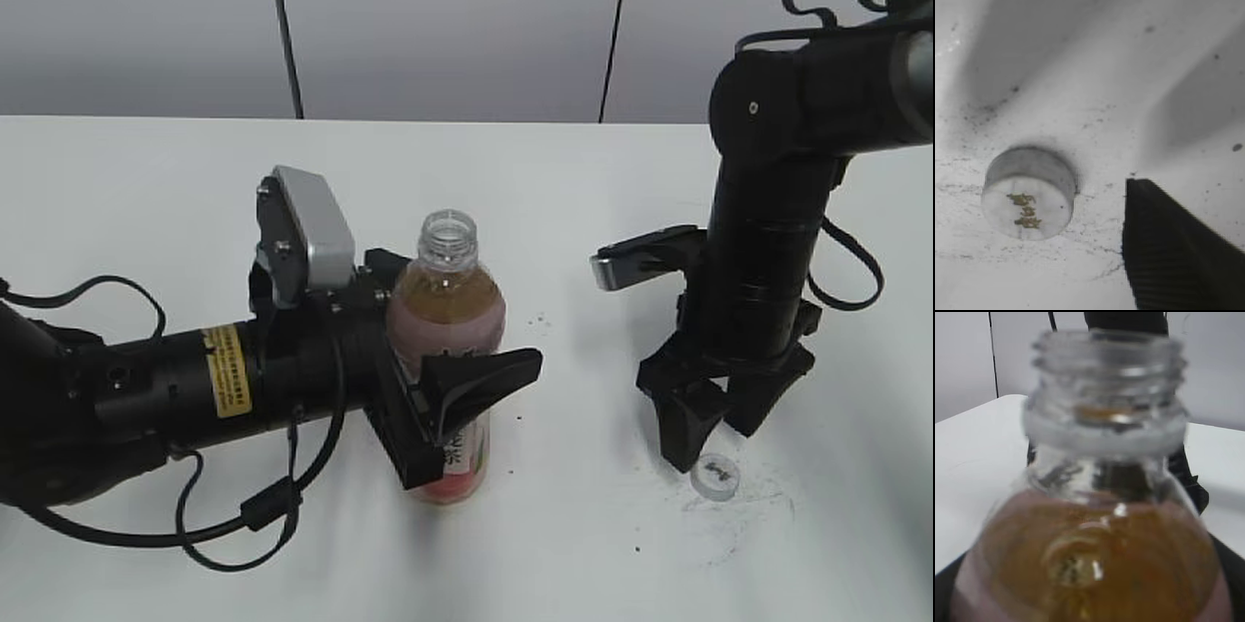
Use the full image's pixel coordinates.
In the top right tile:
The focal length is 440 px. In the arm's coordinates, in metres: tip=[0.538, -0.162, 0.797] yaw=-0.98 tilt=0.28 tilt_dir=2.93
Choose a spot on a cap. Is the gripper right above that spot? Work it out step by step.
Cap: pixel (1030, 192)
Where the gripper would land: (1027, 186)
Error right in the picture ~ 0.001 m
Error up in the picture ~ -0.002 m
Picture right, in the arm's axes = (cos(yaw), sin(yaw)) = (cos(-0.98), sin(-0.98)) = (0.557, -0.830)
Picture up, in the arm's axes = (-sin(yaw), cos(yaw)) = (0.830, 0.557)
Move = error right * picture right + error up * picture up = 0.001 * (0.557, -0.830) + (-0.002) * (0.830, 0.557) = (-0.001, -0.002) m
Target = tip + move = (0.538, -0.162) + (-0.001, -0.002) = (0.537, -0.164) m
Length of the move = sqrt((-0.001)**2 + (-0.002)**2) = 0.002 m
Lined up (within 0.02 m)? 0.002 < 0.02, so yes
